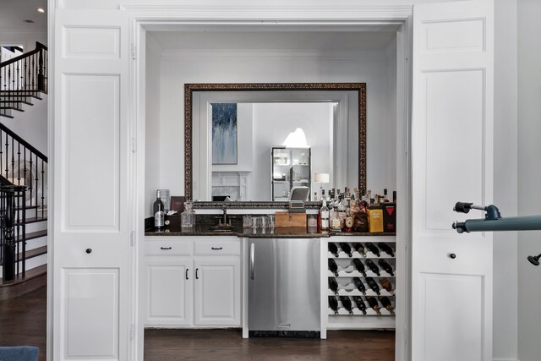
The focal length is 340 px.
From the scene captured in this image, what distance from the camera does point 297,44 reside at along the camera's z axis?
349 cm

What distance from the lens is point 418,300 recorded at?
2.15 metres

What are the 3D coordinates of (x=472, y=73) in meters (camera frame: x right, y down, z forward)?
(1.24, -0.66, 2.12)

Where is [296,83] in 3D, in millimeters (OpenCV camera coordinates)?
(278, -1049, 3701)

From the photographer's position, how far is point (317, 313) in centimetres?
305

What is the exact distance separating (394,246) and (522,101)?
1589mm

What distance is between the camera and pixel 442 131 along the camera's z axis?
2.13 meters

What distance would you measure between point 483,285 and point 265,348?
68.7 inches

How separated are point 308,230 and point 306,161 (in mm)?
805

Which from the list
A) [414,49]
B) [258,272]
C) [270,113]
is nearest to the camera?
[414,49]

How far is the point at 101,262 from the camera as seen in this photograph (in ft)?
7.24

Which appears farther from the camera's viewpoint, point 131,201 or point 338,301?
point 338,301

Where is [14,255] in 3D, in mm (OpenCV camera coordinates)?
(-3255, 958, 4367)

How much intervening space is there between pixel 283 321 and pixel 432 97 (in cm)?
218

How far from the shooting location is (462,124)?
212 centimetres

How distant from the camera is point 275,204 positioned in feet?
12.1

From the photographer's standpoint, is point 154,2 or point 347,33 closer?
point 154,2

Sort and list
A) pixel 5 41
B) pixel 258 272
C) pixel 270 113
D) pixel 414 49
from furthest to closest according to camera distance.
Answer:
pixel 5 41 > pixel 270 113 > pixel 258 272 > pixel 414 49

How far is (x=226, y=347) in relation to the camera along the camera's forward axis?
2918 mm

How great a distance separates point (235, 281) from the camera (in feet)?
10.3

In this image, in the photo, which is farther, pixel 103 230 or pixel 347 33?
pixel 347 33

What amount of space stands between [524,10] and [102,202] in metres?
3.05

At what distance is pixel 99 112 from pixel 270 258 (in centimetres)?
178
